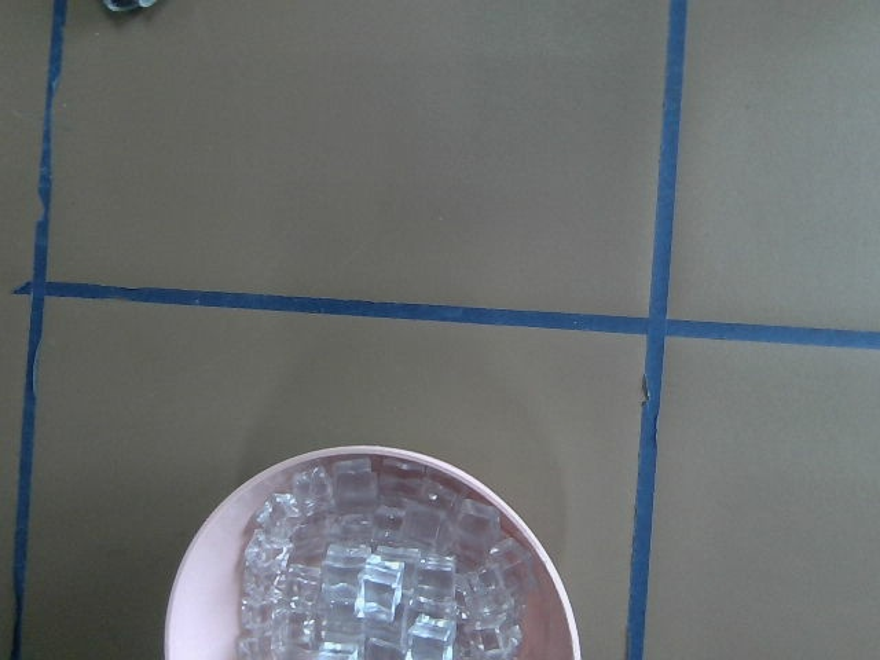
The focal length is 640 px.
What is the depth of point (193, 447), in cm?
41.6
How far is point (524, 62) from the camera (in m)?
0.390
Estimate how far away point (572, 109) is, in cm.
38.7
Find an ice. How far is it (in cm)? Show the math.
Pixel: (380, 576)
Edges: (375, 618), (385, 561)
Span in the image = √((385 − 375)² + (618 − 561)²) = 58 px
True span ≈ 3.2 cm
Depth = focal length × true span ÷ span in the image = 640 × 3.2 ÷ 58 = 35.3 cm
